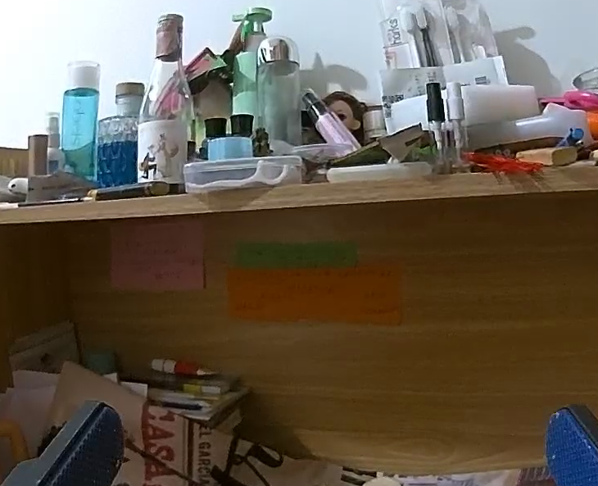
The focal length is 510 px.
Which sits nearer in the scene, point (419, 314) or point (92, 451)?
point (92, 451)

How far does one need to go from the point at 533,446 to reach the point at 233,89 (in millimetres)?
520

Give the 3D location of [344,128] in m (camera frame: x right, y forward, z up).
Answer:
(0.041, 0.457, 0.106)

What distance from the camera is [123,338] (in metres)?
0.662

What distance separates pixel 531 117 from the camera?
376 mm

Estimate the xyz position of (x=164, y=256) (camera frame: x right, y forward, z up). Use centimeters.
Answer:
(-17.3, 63.4, -1.6)

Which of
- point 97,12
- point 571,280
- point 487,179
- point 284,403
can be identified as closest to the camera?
point 487,179

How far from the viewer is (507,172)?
295 mm

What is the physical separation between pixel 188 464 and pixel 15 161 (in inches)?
16.94

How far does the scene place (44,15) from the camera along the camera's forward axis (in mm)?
708

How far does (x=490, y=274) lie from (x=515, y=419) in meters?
0.168

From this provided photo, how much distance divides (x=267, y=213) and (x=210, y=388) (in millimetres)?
213

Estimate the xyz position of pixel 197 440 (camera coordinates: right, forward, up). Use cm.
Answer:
(-11.0, 50.1, -20.7)

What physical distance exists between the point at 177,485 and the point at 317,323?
9.62 inches

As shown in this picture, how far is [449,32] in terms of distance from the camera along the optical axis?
1.528 feet

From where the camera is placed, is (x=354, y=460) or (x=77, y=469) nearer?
(x=77, y=469)

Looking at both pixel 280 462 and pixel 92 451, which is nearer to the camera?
pixel 92 451

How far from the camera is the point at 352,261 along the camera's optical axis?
55.6 centimetres

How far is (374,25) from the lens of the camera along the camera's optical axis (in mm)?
546

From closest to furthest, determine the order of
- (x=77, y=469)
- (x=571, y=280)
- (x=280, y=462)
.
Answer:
1. (x=77, y=469)
2. (x=571, y=280)
3. (x=280, y=462)

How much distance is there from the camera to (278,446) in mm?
596

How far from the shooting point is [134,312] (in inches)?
25.72

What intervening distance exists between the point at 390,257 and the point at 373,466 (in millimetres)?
252
